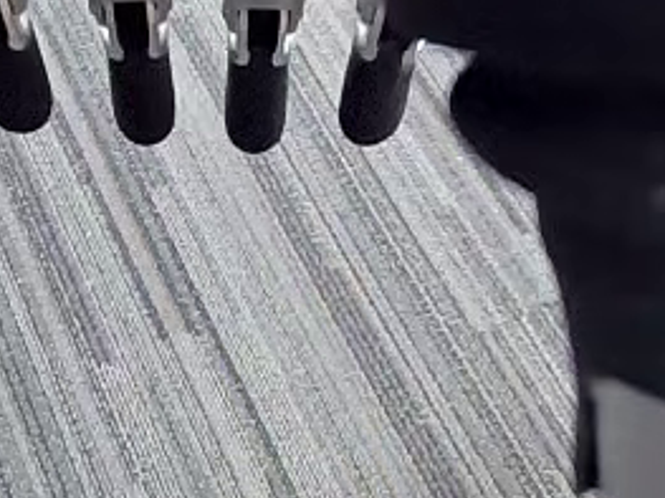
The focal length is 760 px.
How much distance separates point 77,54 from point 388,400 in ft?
1.357

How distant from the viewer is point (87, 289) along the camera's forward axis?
0.579m

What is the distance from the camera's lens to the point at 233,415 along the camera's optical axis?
0.574m

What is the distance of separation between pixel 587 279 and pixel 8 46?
0.392ft

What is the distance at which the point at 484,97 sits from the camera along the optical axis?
5.6cm

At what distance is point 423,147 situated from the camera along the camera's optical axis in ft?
2.562

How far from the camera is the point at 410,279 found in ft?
2.291

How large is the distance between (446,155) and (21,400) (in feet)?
1.546

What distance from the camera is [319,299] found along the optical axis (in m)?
0.653

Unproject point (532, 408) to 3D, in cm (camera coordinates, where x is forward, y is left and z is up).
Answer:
(67.9, -16.8, -13.6)

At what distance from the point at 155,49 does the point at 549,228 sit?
119 millimetres

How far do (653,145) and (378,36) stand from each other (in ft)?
0.299

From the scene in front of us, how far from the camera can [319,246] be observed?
0.680 metres

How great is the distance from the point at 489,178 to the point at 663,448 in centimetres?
75.2

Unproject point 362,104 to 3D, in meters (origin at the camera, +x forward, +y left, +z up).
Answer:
(0.155, -0.006, 0.029)

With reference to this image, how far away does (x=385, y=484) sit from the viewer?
59.3cm

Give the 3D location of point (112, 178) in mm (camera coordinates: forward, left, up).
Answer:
(635, 187, 61)

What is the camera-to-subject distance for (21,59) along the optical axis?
0.468ft
